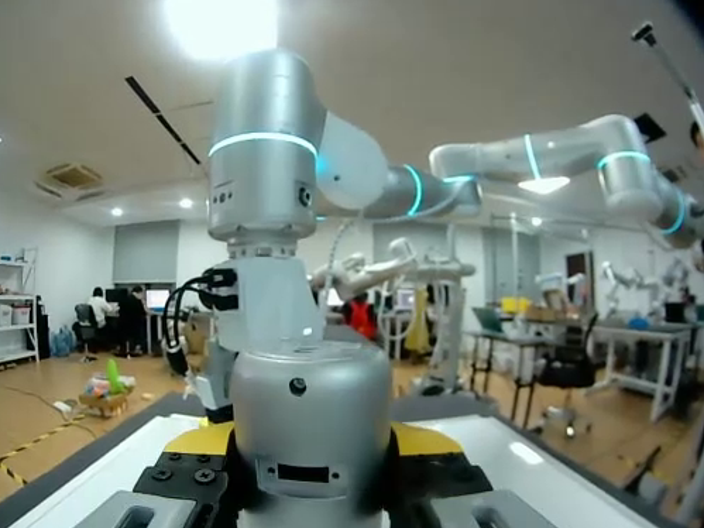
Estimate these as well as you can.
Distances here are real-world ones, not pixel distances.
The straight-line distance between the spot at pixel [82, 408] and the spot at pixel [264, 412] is 2.88 m.
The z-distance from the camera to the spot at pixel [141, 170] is 2.97 m.
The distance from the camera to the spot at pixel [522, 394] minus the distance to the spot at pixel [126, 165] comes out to -0.38 m.
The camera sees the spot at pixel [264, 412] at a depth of 0.07 m.
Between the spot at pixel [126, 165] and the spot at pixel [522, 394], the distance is 5.09 m.
